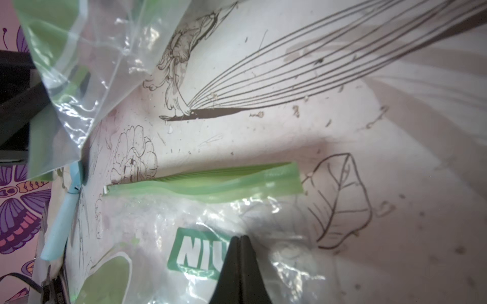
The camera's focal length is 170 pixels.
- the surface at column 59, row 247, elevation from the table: 1.6 centimetres.
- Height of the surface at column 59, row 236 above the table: 1.8 centimetres.
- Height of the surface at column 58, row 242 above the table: 1.9 centimetres.
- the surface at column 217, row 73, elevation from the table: 0.0 centimetres.
